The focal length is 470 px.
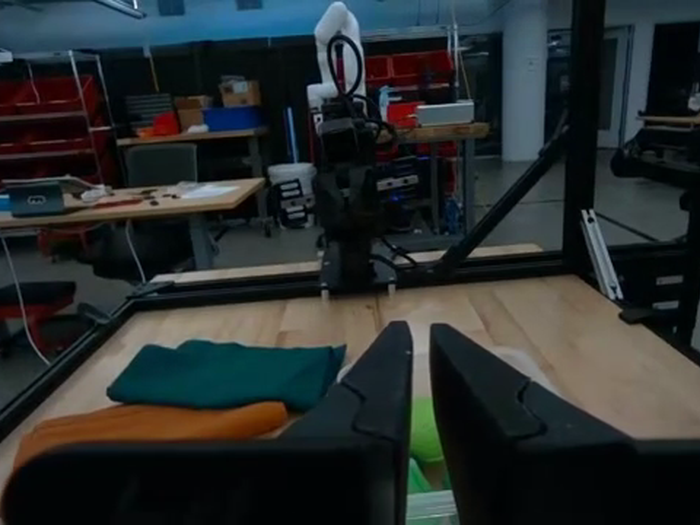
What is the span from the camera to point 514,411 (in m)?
0.063

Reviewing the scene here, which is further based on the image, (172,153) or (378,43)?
(378,43)

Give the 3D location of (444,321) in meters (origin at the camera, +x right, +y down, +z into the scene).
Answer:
(0.131, 0.082, 0.647)

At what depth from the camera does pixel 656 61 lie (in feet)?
15.072

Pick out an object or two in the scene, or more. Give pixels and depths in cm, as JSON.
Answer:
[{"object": "cluttered workbench", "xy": [99, 204], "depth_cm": 233.8}]

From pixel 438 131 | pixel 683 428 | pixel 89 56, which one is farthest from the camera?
pixel 89 56

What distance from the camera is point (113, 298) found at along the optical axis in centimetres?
314.2

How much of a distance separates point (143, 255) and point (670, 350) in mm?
2610

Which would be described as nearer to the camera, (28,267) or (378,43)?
(28,267)

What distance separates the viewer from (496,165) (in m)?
5.101

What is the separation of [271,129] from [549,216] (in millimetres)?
2613

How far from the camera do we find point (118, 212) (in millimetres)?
2163

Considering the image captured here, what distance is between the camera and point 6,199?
2277 millimetres

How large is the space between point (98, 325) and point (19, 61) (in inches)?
181.91

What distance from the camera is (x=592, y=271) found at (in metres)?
0.734

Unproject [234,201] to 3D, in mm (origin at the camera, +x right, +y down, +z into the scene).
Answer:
(-528, -277, 2201)

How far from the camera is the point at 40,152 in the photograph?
3933mm

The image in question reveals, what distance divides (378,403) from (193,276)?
89.6 centimetres
